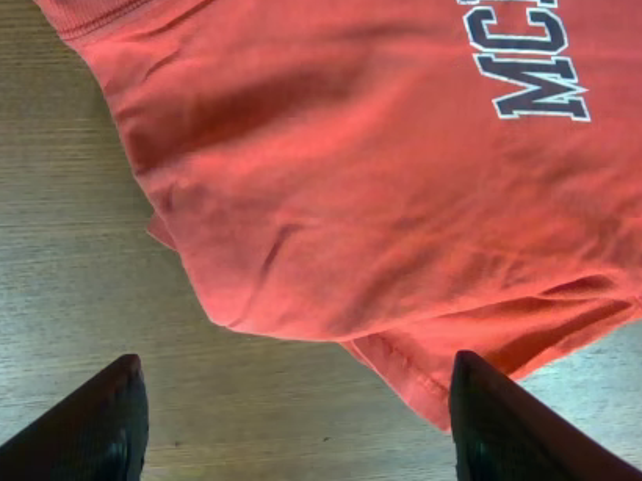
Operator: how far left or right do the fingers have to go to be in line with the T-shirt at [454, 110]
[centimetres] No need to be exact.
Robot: 7 to the right
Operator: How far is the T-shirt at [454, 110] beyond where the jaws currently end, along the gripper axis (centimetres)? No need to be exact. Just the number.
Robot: 15
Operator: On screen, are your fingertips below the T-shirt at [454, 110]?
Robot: yes
